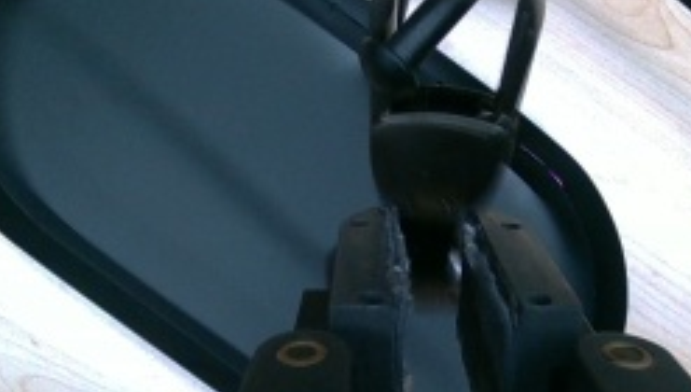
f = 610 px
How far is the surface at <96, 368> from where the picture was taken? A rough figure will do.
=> ~26 cm
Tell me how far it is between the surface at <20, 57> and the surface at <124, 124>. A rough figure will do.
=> ~5 cm
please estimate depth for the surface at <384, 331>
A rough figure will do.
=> ~8 cm
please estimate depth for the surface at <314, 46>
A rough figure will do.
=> ~27 cm
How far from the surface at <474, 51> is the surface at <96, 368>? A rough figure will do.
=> ~21 cm
